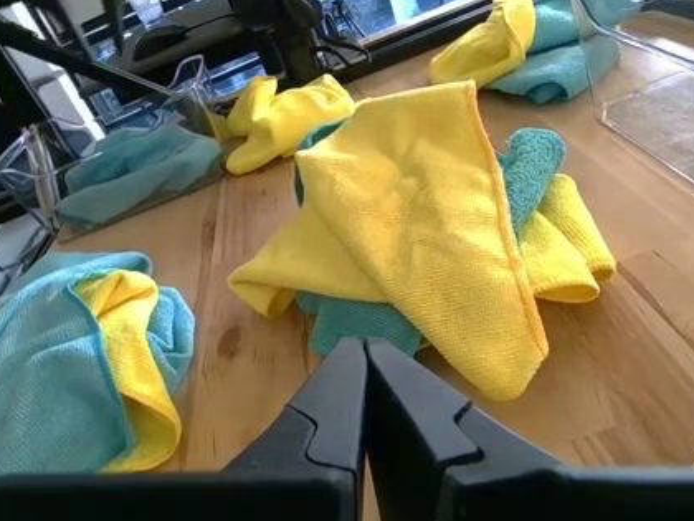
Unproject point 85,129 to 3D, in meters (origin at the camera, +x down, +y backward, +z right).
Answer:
(-0.173, -0.694, -0.348)

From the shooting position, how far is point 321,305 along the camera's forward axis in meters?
0.32

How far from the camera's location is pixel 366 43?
0.75 m

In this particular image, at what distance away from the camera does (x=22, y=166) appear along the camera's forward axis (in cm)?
67.5

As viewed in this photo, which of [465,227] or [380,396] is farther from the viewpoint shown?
[465,227]

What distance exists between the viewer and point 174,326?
381mm

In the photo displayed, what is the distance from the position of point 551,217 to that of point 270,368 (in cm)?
19.1

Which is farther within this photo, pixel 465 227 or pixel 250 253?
pixel 250 253

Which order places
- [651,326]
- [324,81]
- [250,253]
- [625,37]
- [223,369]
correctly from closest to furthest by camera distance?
[651,326] → [223,369] → [250,253] → [625,37] → [324,81]

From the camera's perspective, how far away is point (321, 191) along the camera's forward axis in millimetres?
330

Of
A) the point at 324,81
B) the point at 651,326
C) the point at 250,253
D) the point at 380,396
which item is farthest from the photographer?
the point at 324,81

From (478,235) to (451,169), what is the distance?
58 millimetres

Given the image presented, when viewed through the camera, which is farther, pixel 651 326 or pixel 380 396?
pixel 651 326

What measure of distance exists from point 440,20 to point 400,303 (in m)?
0.60

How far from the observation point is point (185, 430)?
317 mm

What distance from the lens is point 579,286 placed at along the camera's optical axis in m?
0.26

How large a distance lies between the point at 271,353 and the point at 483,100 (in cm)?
34.6

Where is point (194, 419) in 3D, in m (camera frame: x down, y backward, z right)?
(0.097, -0.322, -0.094)

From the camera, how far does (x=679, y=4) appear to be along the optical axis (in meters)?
0.55

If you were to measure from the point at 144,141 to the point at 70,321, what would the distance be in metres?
0.32

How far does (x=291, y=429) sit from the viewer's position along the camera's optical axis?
0.07m

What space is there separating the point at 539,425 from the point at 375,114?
0.744 ft

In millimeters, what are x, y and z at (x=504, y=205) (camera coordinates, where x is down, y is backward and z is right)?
(-28, -283, 81)
